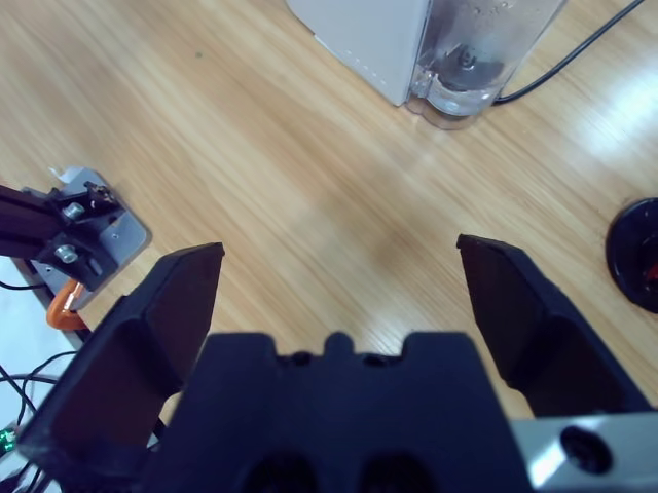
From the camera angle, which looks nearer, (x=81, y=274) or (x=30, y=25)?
(x=81, y=274)

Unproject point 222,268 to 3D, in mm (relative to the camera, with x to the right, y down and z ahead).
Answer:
(-114, 8, 303)

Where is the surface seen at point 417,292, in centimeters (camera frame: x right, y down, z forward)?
(7.6, 3.0, 28.9)

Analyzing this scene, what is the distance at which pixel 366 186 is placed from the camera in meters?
0.306

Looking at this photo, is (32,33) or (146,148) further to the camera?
(32,33)

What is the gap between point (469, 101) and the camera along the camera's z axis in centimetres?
26.7

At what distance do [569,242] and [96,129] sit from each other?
504 mm

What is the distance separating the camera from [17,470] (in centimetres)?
28.9

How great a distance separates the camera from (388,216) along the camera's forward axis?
30.0cm

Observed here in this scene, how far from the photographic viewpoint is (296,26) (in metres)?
0.334

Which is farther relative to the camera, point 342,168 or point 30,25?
point 30,25

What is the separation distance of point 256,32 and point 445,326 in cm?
37.2

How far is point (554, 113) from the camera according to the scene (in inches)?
11.94

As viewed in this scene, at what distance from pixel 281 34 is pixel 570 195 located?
0.344 meters

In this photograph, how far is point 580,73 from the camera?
30.7 centimetres

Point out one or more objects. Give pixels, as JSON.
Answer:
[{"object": "power cable", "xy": [576, 52]}]

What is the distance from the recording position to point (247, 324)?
29.4 cm

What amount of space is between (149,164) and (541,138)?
0.403 meters
